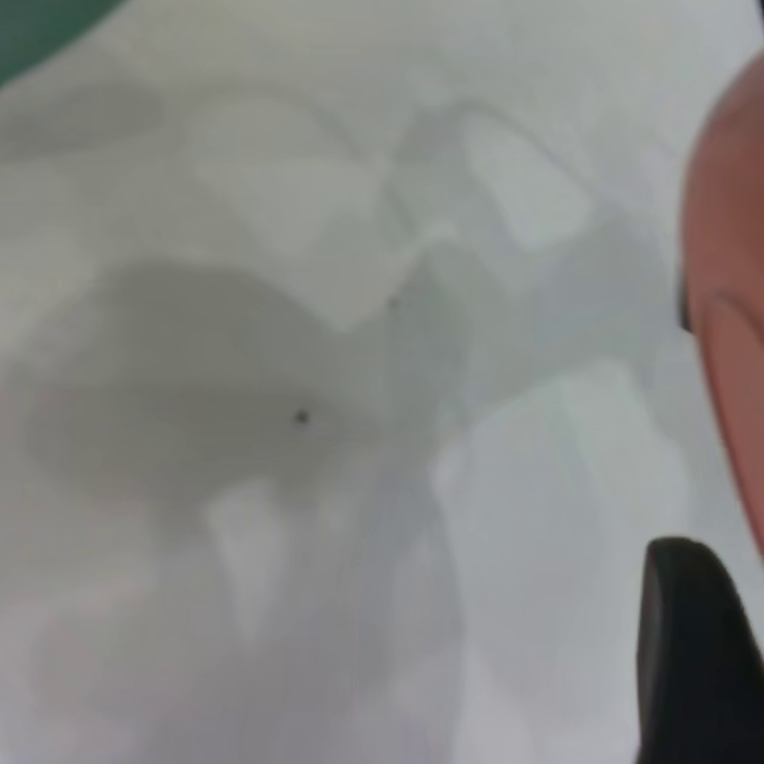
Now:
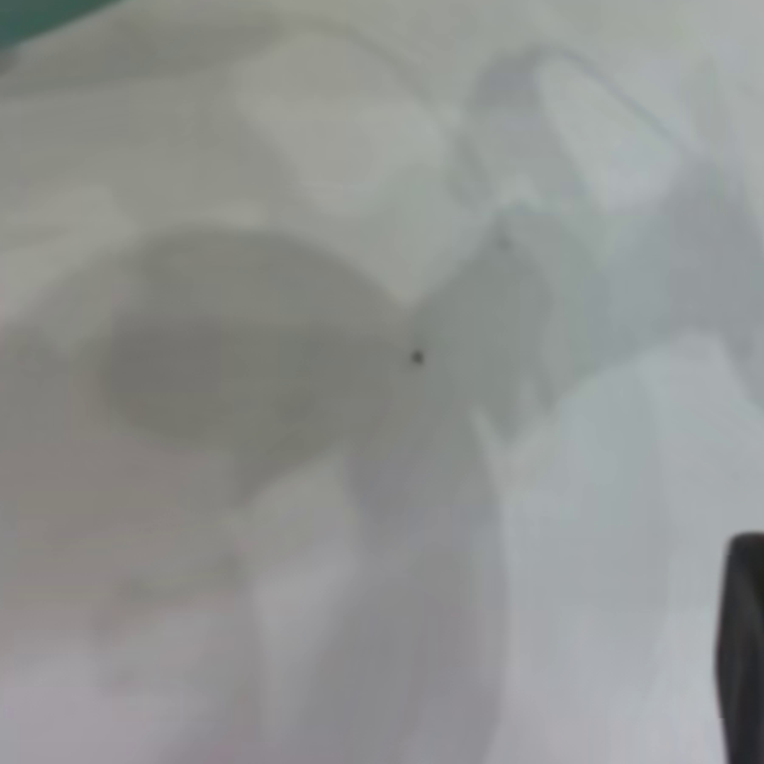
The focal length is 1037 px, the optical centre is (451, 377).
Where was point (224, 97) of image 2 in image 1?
[65, 190]
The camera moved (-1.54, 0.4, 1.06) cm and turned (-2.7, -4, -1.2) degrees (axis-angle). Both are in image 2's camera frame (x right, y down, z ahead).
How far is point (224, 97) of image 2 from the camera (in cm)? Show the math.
Match in image 1: (65, 190)
Lens distortion: small
With the camera's turn undone = (65, 190) rotated by (2.7, 4, 1.2) degrees = (147, 137)
Parallax in x = 147 − 224 = -77 px
Pixels from centre = 147 − 451 = -304 px
Depth = (focal length × move right − pixels from centre × move ahead) ÷ parallax = (1037 × (-1.54) − (-304) × 1.06) ÷ (-77) = (-1596.98 − (-322.24)) ÷ (-77) = -1274.74 ÷ (-77) = 16.6 cm
